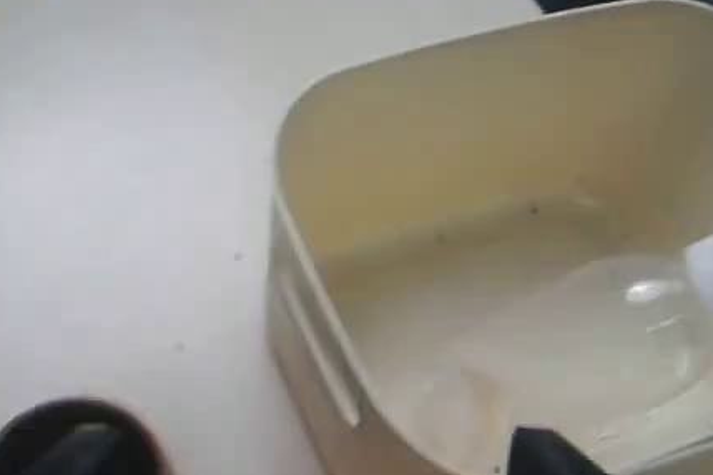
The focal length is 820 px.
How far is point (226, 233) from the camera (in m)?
0.44
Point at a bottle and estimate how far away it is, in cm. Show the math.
Pixel: (617, 337)
Endpoints: (560, 280), (635, 412)
Apparent span = √((635 − 560)² + (412 − 280)²) = 152 px
True span ≈ 7.9 cm
Distance = focal length × true span / apparent span = 820 × 7.9 / 152 = 42.6 cm
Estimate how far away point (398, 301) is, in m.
0.43
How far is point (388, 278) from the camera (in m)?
0.44
